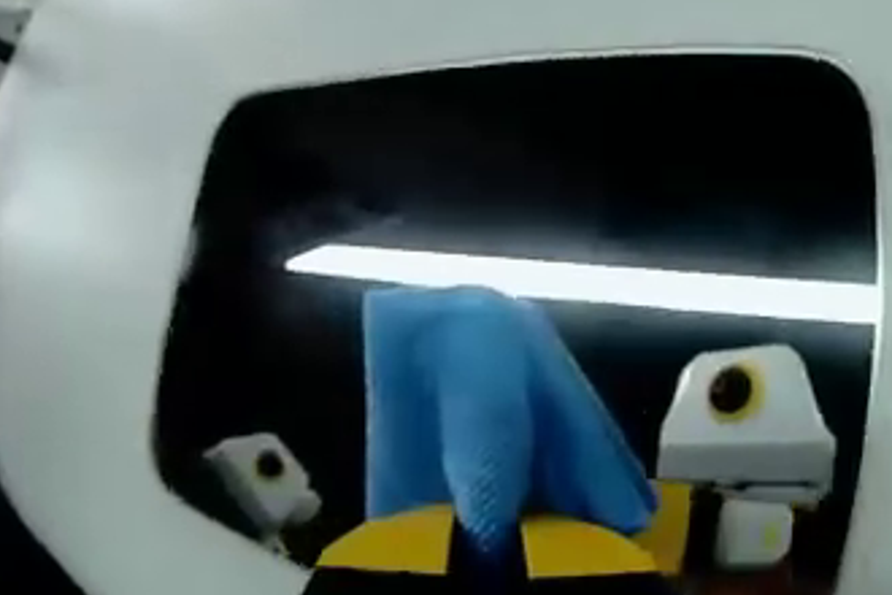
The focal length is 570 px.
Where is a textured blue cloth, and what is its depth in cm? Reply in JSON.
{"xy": [493, 423], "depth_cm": 11.1}
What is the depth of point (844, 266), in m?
0.107
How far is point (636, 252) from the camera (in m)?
0.131
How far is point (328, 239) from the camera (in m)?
0.176
